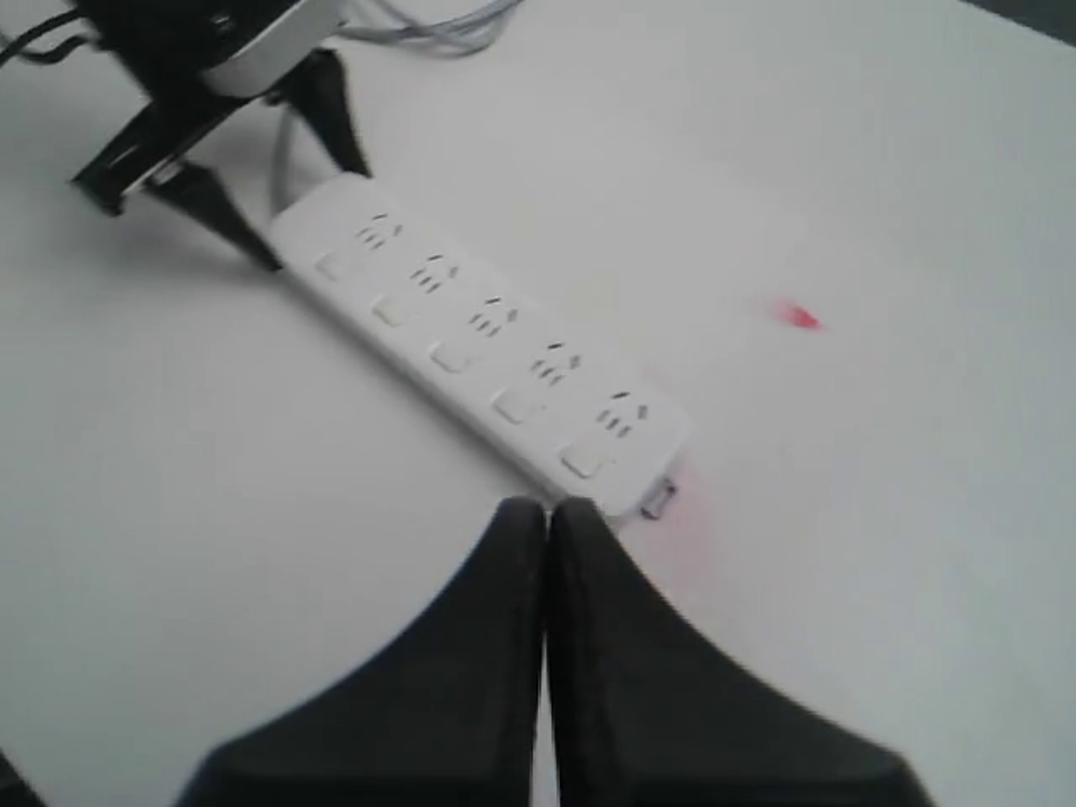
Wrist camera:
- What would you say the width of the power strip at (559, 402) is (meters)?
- 0.068 meters
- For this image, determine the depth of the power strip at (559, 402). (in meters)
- 0.399 meters
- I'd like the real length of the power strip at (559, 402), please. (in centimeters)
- 25.7 centimeters
